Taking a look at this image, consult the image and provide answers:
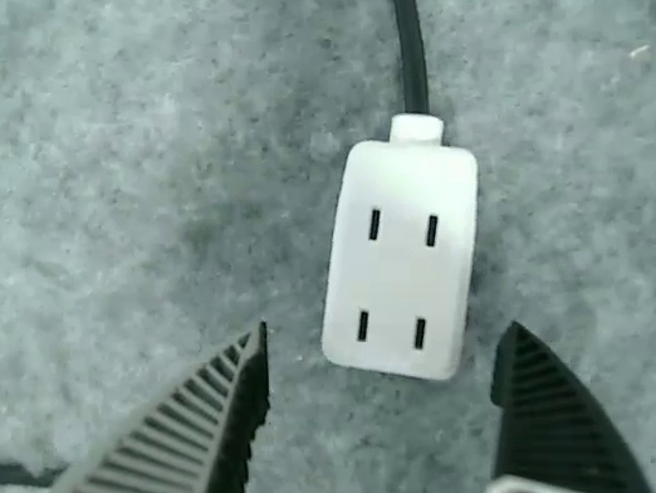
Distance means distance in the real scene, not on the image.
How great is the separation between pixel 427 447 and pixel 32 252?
4.46 inches

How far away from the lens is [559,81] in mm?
124

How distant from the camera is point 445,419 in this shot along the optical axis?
133 millimetres

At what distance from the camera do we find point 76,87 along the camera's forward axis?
0.145 metres

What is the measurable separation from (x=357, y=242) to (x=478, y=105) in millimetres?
41

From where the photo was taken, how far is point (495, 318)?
0.131 meters

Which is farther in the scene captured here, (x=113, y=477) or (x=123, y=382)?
(x=123, y=382)

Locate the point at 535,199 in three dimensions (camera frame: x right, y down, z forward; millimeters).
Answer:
(47, -11, 127)

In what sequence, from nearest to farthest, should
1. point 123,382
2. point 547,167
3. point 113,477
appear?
point 113,477
point 547,167
point 123,382

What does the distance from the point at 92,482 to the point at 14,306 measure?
0.290 ft

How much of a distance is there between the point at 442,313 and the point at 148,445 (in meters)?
0.069

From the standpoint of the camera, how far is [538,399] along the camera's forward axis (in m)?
0.098

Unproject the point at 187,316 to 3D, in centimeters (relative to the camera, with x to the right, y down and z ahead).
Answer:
(-3.6, 1.8, 14.4)

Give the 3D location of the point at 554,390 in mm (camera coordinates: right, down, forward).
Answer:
(40, 25, 100)

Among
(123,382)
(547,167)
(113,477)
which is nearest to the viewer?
(113,477)

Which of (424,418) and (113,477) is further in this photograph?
(424,418)

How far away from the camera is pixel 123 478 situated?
0.272 feet

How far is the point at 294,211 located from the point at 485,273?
0.047 metres

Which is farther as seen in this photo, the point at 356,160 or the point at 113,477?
the point at 356,160

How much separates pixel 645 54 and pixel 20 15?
15.1cm

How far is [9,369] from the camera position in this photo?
15.3 cm

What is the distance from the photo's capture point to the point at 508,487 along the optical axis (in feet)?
0.249

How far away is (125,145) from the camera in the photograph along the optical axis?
0.470 ft
